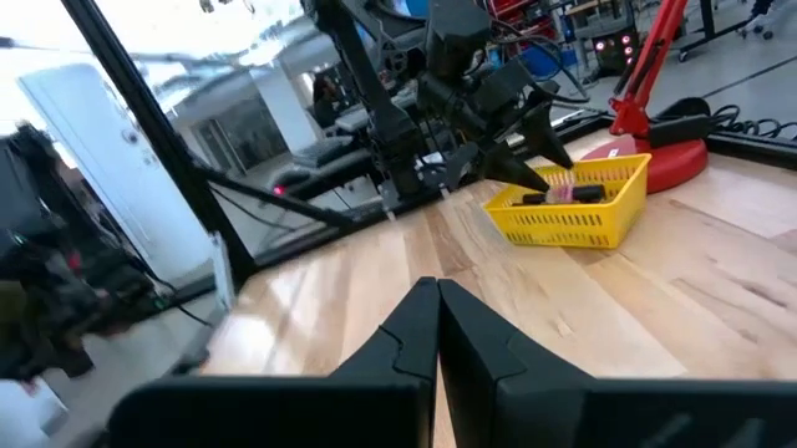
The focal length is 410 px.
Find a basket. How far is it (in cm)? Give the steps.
Pixel: (579, 224)
Edge pixels: (491, 216), (644, 199)
Size in pixels = √((644 - 491)² + (216 - 199)²) = 154 px
True size ≈ 16.0 cm
Distance from the camera = focal length × true size / size in pixels = 410 × 16.0 / 154 = 42.6 cm
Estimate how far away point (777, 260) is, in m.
0.31
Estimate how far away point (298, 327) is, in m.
0.53
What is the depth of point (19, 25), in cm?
280.2
